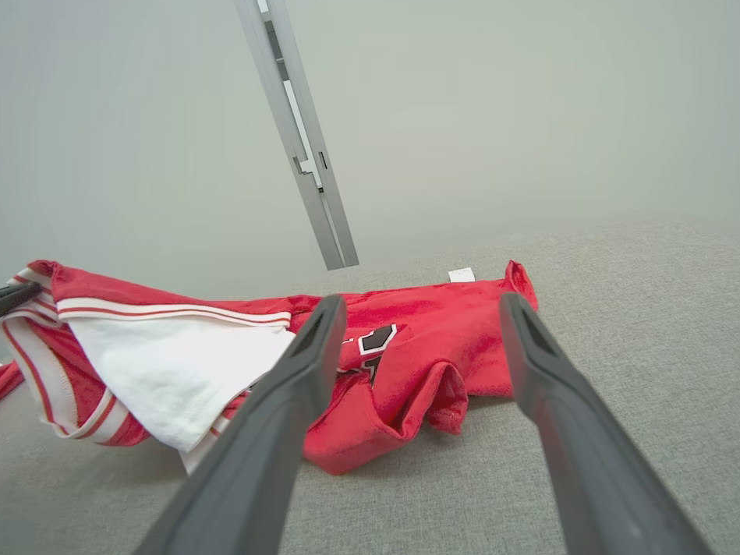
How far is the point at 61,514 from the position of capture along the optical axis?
29.0 centimetres

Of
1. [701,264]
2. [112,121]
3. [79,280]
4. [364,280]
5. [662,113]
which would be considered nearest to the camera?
[79,280]

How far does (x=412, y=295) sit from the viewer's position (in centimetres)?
38.5

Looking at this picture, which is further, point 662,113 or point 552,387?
point 662,113

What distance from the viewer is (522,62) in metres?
0.691

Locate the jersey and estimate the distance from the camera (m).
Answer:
[416, 347], 0.255 m

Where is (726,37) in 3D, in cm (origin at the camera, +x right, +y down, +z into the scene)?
(67.1, -45.6, 63.2)

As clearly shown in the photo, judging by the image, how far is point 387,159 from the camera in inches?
31.18

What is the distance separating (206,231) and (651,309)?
0.850 meters

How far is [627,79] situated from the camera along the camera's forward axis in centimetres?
68.4

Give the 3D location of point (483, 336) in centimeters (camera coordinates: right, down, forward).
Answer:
(8.5, 4.4, 28.1)

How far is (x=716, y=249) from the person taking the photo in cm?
37.1

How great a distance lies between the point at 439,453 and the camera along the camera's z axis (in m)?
0.245

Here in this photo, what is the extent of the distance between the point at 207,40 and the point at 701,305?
2.818 ft

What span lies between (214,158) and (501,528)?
2.705 ft

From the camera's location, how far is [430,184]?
0.805 meters

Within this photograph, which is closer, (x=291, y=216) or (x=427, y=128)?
(x=427, y=128)

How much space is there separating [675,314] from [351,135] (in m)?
0.649
